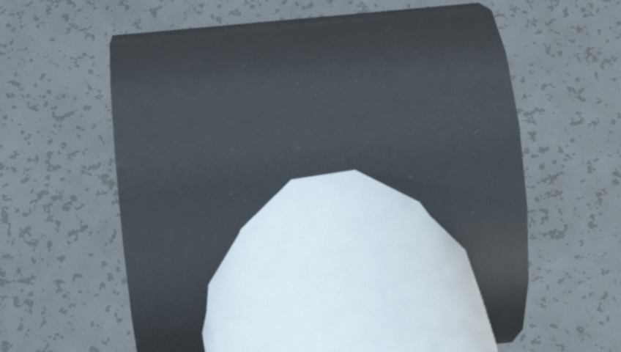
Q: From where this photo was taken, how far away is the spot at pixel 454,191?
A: 52.9 cm
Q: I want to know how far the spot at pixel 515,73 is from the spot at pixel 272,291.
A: 63.8 cm
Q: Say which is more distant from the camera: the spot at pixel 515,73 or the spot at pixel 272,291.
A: the spot at pixel 515,73
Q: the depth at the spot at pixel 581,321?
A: 104.2 cm
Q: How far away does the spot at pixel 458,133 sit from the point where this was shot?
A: 53.0 cm
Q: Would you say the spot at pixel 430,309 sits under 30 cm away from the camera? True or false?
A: false
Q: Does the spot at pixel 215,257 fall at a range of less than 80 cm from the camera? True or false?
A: true
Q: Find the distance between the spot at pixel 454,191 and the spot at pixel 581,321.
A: 53.1 cm
